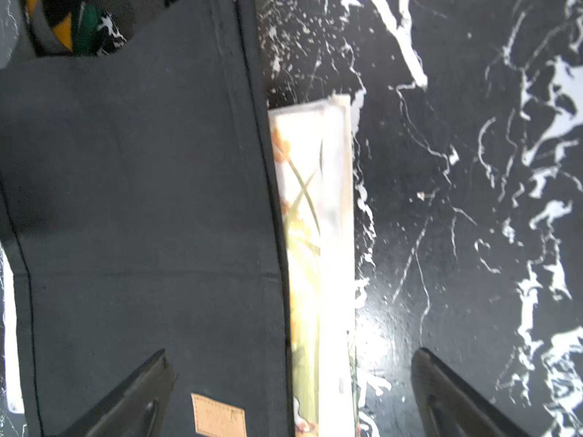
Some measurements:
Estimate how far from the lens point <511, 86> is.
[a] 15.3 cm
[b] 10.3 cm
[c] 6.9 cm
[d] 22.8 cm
a
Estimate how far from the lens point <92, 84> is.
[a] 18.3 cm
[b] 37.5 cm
a
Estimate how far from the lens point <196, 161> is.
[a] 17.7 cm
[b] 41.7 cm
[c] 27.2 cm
a
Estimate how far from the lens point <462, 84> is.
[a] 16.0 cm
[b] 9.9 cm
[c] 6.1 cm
a
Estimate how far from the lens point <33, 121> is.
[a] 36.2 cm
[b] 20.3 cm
b
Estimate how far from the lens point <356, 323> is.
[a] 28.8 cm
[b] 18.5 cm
b
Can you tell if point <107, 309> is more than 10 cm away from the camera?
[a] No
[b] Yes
b
